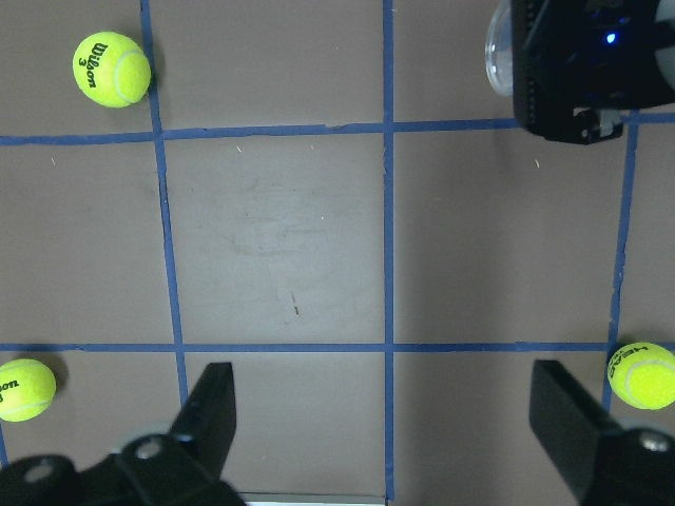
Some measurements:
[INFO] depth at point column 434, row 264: 0.53m
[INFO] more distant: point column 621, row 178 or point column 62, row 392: Point column 62, row 392
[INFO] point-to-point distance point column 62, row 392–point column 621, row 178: 0.67m
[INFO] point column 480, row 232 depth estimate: 0.52m
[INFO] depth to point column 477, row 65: 0.48m
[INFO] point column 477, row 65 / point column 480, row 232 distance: 0.17m
